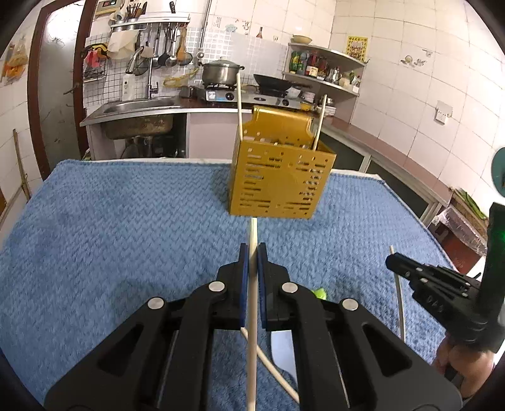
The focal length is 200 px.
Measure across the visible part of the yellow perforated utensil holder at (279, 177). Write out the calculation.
Real span ~ 18.5 cm
Edges: (276, 217), (290, 111)
Span in pixels = sqrt((290 - 276)**2 + (217 - 111)**2) = 107 px
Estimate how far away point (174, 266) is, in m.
0.224
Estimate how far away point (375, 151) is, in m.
0.949
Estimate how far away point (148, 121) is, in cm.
91.3
